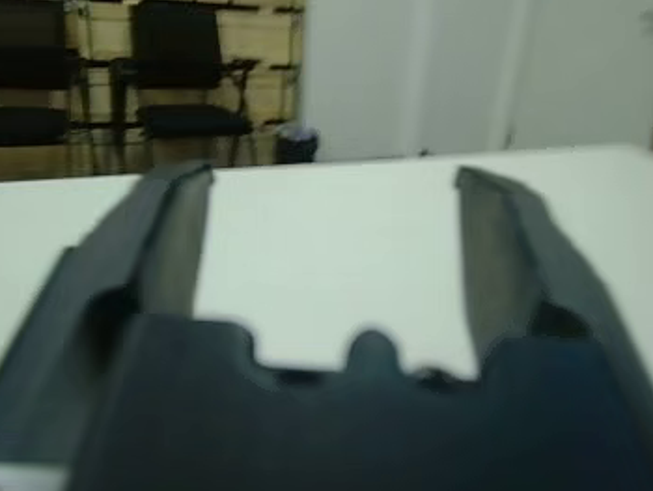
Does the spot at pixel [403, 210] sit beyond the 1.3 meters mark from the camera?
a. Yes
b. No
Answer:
b
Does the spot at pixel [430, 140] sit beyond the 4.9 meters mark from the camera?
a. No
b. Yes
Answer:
a
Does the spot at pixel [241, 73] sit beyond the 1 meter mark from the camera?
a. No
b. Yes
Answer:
b
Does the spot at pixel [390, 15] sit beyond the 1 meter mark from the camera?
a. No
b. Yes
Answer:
b
